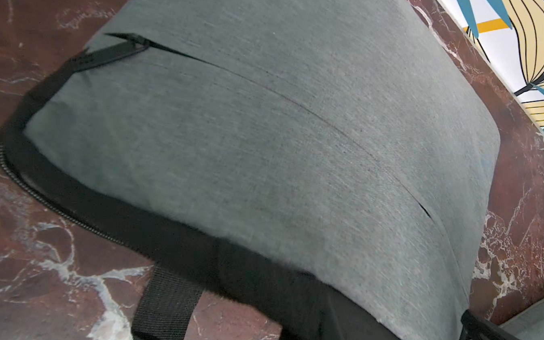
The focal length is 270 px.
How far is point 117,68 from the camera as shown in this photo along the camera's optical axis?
0.485 feet

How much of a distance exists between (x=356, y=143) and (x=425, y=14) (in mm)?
283

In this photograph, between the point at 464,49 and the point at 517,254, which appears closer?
the point at 464,49

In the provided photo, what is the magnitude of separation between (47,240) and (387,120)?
0.742ft

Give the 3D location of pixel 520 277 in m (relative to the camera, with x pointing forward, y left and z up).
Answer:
(0.376, -0.379, -0.155)

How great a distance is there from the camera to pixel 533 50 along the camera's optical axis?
1.150ft

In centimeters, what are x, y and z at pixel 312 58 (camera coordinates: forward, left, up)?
(16.1, -2.6, 6.5)

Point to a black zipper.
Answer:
(18, 176)

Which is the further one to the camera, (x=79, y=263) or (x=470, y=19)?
(x=470, y=19)

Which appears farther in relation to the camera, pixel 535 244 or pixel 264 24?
pixel 535 244

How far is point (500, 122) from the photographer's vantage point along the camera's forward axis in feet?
1.224

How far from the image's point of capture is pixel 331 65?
0.165m

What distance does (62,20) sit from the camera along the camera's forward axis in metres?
0.194

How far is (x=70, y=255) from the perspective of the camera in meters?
0.195

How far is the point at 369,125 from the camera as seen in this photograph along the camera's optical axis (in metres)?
0.164

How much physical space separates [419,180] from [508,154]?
339 mm

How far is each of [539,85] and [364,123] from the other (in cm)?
46.4

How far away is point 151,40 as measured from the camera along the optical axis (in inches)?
6.23
